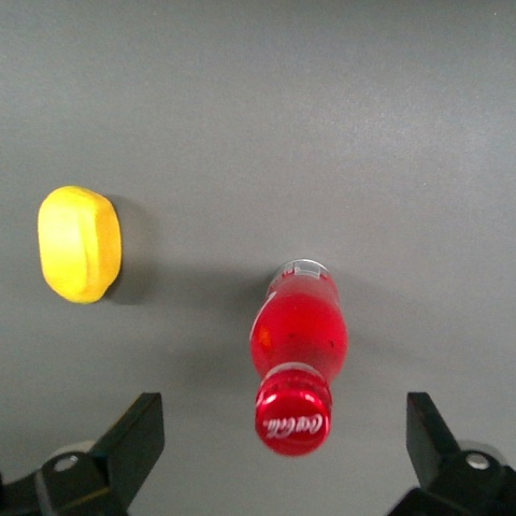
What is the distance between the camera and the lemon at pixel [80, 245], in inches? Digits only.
10.5
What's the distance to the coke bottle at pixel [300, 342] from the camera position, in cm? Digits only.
17.3
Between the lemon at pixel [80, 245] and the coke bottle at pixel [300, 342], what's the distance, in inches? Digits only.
7.0
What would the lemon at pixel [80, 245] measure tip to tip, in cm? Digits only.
7.8
